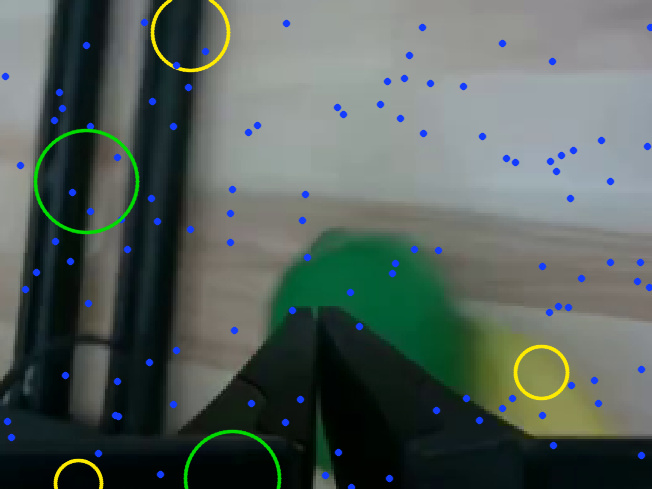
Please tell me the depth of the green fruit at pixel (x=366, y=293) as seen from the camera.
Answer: 17.1 cm
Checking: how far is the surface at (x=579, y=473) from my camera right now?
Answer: 3.8 cm
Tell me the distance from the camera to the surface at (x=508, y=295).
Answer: 21.1 cm
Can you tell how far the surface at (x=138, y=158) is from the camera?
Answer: 23.8 cm
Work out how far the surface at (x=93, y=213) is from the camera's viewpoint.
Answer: 25.4 cm
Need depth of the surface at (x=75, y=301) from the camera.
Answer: 24.9 cm
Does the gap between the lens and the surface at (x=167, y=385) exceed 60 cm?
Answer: no
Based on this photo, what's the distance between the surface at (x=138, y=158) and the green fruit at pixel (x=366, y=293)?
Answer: 13.0 cm
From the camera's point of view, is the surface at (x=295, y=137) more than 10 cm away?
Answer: yes
